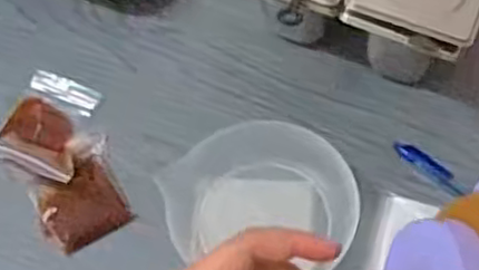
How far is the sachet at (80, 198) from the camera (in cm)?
66.4
